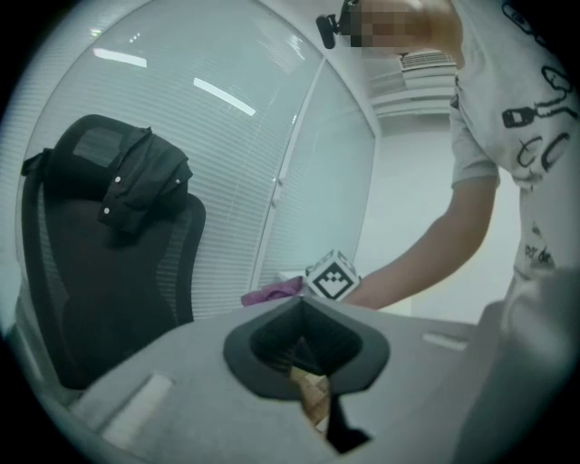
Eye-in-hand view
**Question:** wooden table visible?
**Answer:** No.

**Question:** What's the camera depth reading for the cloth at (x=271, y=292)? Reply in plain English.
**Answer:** Roughly 26.3 centimeters.

